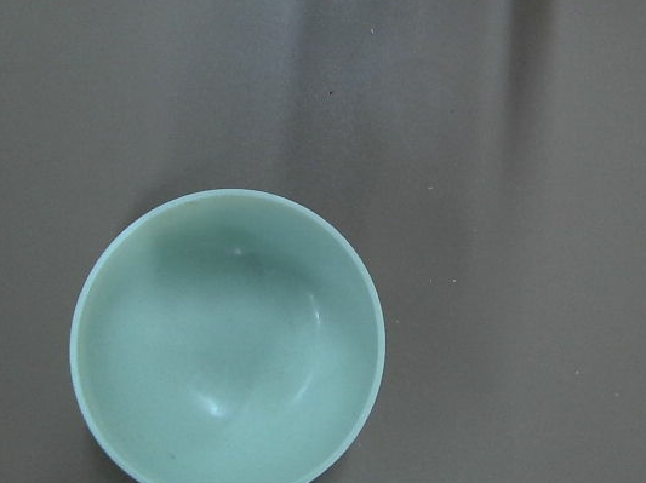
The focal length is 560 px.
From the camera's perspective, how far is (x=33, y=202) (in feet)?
0.984

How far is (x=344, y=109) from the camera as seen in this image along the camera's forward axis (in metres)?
0.315

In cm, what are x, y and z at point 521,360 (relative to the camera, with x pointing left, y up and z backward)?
(-10.8, -6.4, -30.5)

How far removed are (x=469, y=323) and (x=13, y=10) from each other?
0.306 meters

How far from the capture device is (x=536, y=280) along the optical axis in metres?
0.310

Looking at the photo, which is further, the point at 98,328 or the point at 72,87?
the point at 72,87

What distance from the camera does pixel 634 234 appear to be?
1.035ft

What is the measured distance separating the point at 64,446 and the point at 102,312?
86 millimetres

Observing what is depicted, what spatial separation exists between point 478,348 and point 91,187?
22.7 cm

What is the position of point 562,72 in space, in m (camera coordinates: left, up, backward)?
(-0.139, 0.099, -0.324)

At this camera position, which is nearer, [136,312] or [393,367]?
[136,312]

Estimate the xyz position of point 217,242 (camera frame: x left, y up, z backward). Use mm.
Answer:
(54, -1, -286)

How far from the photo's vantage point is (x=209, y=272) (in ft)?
0.961

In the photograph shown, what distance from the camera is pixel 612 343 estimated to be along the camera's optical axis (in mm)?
308

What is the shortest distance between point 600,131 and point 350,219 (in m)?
0.154

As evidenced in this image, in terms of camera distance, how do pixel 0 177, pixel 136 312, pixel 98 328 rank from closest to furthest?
pixel 98 328, pixel 136 312, pixel 0 177

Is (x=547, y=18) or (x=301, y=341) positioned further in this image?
(x=547, y=18)

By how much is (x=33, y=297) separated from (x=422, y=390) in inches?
8.32

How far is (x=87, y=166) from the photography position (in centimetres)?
30.4

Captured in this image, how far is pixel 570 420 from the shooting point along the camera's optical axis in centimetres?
30.2

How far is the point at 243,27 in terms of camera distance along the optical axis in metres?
0.317

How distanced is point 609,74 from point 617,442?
20.8 centimetres

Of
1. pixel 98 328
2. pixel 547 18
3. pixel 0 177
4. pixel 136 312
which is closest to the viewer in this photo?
pixel 98 328
